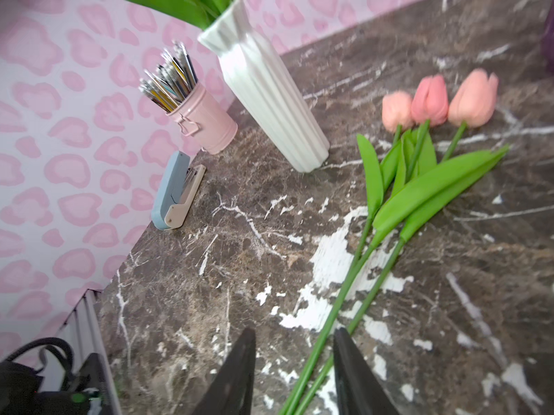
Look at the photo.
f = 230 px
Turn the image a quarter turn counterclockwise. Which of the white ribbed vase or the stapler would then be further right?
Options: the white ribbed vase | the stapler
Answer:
the stapler
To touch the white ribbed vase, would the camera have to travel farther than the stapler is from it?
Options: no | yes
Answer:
no
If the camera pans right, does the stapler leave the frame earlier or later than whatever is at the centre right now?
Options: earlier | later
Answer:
earlier
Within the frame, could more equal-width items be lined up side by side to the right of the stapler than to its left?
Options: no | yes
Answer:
yes
